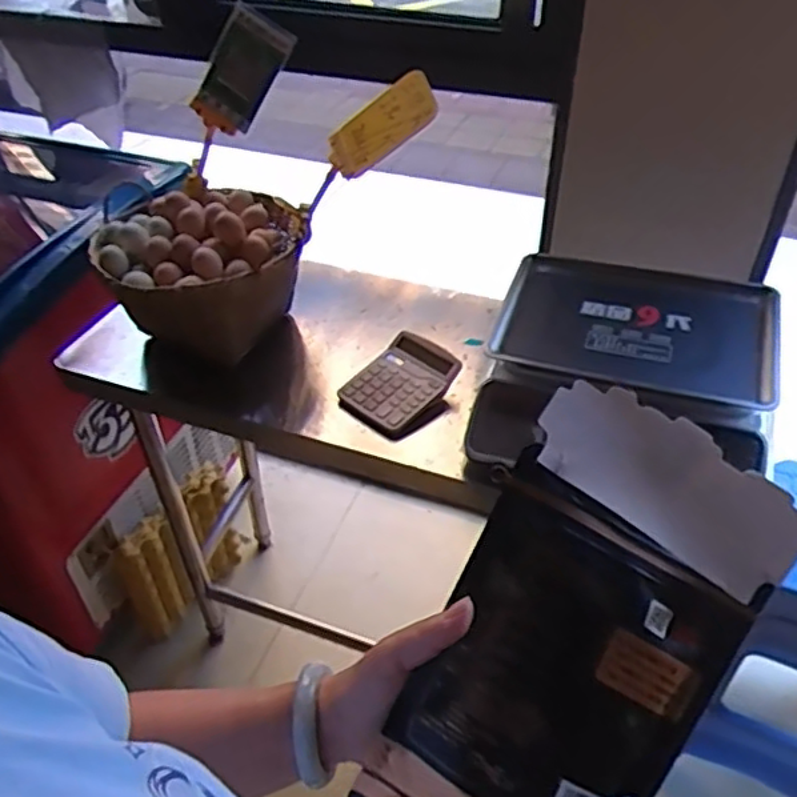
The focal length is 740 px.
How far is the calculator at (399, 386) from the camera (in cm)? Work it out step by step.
Edge pixels: (365, 424), (447, 350)
Actual size ≈ 15.9 cm
Apparent size = √((447 - 365)² + (424 - 350)²) = 110 px
Depth = focal length · actual size / apparent size = 740 · 15.9 / 110 = 107.0 cm
